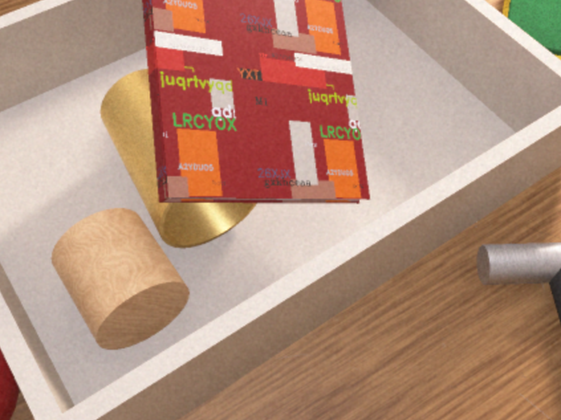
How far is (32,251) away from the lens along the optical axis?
1.471 feet

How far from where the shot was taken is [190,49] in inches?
15.00

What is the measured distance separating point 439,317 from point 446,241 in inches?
2.31

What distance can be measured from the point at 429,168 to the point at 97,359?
27.1 cm

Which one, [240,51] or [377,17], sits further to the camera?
[377,17]

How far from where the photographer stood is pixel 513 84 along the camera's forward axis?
48.3 cm

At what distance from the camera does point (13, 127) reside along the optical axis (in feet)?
1.665

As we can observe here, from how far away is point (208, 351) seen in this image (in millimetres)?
339

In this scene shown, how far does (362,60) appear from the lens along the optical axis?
55.0cm

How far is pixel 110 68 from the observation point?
1.781ft

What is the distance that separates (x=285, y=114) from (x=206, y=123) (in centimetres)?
5.7

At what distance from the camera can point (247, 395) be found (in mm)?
397

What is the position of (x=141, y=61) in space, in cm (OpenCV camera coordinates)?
(-11.7, -12.5, 54.7)

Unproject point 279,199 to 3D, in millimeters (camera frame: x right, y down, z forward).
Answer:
(-1, -7, 402)

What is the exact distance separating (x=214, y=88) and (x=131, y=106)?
0.073 meters
